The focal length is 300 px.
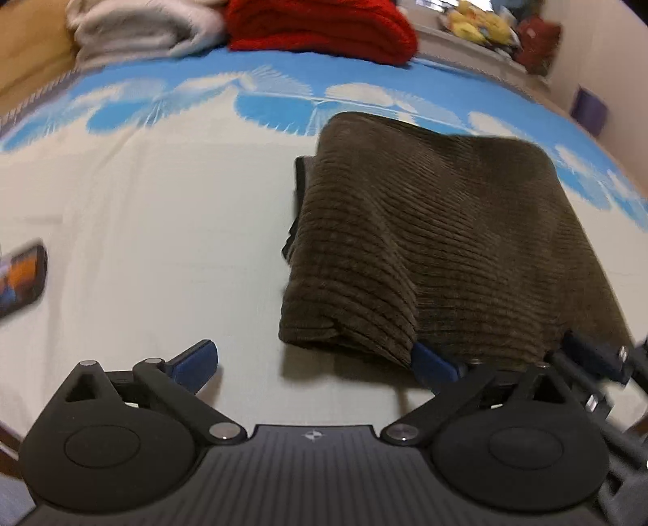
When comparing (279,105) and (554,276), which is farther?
(279,105)

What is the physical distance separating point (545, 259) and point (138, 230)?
0.377m

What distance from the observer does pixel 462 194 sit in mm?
239

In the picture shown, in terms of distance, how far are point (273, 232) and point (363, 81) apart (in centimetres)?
54.7

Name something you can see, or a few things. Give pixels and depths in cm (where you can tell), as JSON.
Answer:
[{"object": "bed", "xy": [142, 223], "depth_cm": 24.2}, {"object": "folded brown corduroy pants", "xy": [446, 243]}]

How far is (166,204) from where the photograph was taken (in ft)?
0.856

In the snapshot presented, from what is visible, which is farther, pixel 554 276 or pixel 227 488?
pixel 554 276

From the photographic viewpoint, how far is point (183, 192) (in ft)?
0.897

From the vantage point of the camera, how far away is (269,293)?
0.212 meters

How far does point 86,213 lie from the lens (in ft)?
0.802

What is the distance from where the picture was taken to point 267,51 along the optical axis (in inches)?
28.39

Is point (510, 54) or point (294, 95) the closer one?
point (294, 95)

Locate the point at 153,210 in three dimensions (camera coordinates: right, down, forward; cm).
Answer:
(-15.5, -5.7, 25.4)

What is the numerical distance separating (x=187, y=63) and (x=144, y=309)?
762mm

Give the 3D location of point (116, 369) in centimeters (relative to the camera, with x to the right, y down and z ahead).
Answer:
(-13.3, 6.5, 16.1)

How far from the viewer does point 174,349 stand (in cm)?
17.6

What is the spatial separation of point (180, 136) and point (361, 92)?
1.236 ft

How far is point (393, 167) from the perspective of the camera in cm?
20.9
